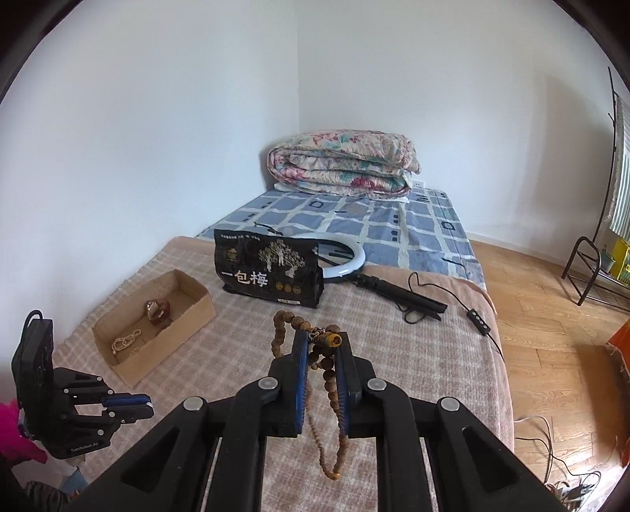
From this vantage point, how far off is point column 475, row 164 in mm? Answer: 1188
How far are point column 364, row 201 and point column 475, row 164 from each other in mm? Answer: 870
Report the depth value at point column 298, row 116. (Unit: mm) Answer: 1396
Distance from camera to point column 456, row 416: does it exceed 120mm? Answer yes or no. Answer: No.
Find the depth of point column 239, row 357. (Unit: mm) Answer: 391
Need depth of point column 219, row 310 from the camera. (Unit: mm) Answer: 488
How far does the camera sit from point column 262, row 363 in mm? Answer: 384
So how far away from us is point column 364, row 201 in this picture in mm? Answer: 1089
